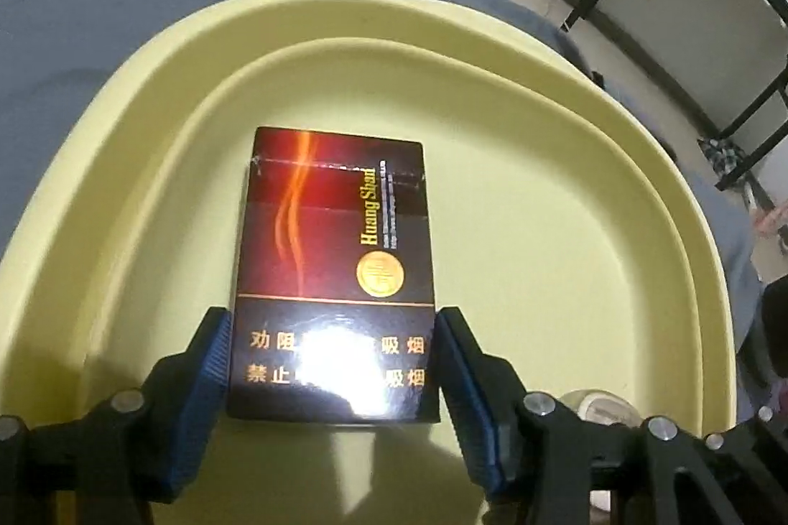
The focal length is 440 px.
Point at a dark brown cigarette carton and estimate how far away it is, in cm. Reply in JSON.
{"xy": [333, 311], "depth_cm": 12.5}
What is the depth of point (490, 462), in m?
0.069
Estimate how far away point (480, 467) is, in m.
0.073
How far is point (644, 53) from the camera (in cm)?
165.8
